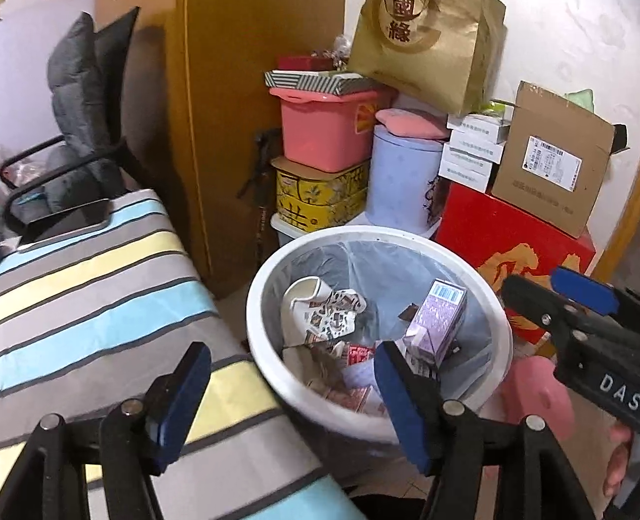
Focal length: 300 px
real distance point <528, 315> to point <259, 422> = 16 centimeters
depth at point <339, 306> = 30 centimeters
point <421, 81> camera range = 50 centimeters
camera range to point <259, 422> = 17 centimeters
lens-to-point <281, 132> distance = 74 centimeters
depth of point <155, 87> = 54 centimeters
